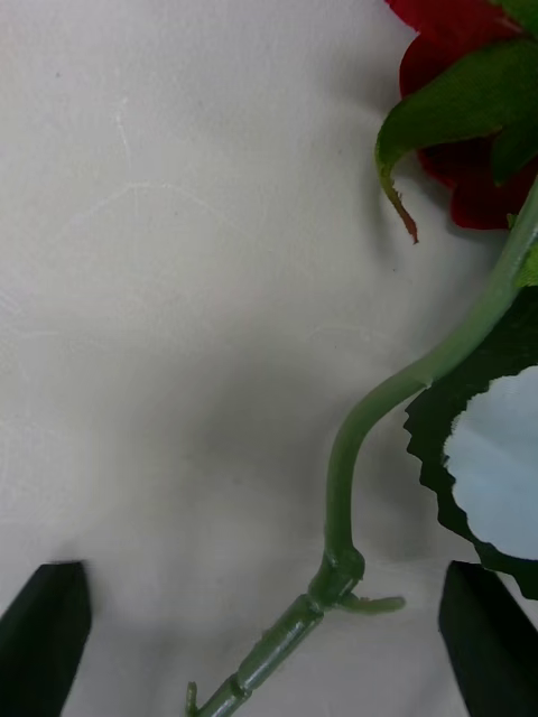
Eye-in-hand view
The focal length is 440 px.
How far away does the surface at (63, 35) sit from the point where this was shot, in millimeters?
Somewhere near 78 millimeters.
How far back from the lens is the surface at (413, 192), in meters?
0.092 meters from the camera.
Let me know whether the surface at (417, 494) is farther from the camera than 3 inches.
yes
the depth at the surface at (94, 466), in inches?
Its depth is about 3.8 inches.
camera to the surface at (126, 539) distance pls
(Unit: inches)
About 4.0 inches.
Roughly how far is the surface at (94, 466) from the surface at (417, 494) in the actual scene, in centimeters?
7.7 centimeters or so.
